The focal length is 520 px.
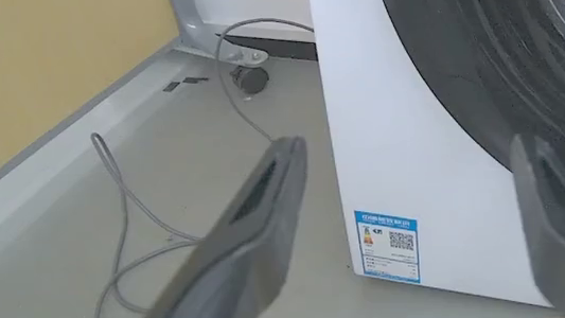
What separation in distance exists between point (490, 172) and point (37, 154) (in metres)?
0.76

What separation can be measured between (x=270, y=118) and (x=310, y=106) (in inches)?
2.98

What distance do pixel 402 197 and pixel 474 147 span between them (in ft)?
0.34

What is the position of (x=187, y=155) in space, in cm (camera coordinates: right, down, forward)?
(-15.9, -0.7, 96.7)

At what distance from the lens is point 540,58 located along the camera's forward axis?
0.34m

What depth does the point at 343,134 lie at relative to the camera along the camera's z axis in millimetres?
494

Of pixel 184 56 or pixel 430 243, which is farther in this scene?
pixel 184 56

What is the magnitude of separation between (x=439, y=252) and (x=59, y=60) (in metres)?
0.69

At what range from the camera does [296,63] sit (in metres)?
1.15

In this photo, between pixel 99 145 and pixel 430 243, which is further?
pixel 99 145

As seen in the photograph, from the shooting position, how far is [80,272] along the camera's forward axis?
807 millimetres

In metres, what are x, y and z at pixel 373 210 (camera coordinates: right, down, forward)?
(0.094, 0.056, 0.549)

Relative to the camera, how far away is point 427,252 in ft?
1.83

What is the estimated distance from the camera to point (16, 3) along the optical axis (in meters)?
0.84

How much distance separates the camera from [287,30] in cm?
110.0

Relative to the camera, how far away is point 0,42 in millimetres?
839

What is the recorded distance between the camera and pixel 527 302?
21.73 inches

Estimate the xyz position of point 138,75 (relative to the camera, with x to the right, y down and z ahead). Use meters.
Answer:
(-0.275, -0.165, 1.106)

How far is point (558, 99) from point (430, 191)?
17.7 cm

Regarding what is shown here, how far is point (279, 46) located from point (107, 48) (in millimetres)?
325
